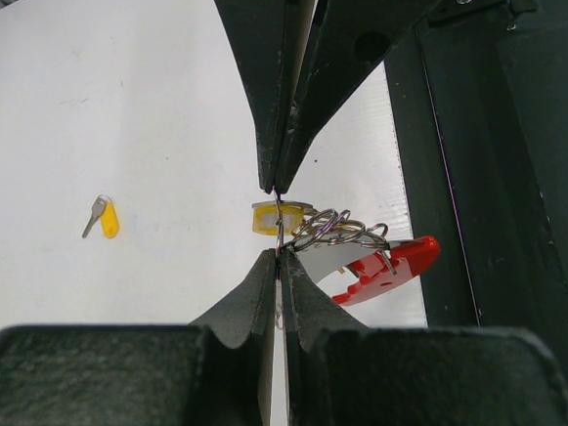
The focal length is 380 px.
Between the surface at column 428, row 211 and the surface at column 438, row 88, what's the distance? 4.6 in.
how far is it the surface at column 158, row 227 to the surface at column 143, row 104 7.0 in.
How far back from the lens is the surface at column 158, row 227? 16.8 in.
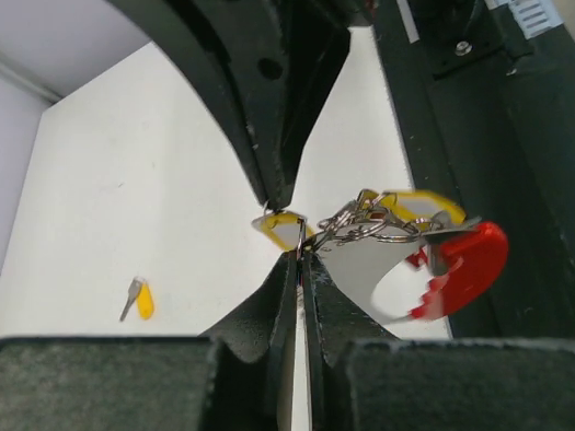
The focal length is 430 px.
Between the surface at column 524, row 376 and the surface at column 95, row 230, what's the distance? 26.4 in.
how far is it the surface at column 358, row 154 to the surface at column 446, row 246 11.1 in.
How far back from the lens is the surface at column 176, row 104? 25.4 in.
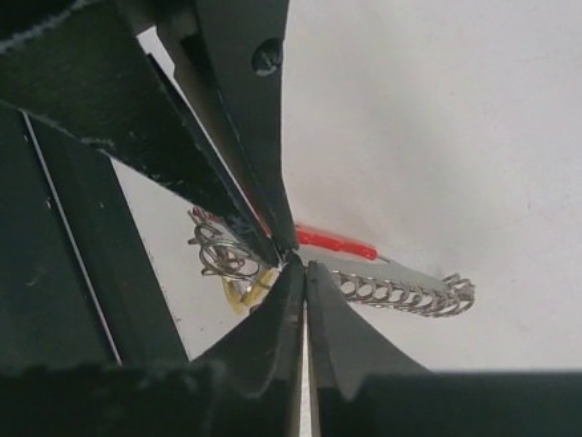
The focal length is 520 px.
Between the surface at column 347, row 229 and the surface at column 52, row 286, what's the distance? 6.5 in.
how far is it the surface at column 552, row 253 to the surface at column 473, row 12 6.5 in.
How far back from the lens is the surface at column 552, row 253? 12.4 in.
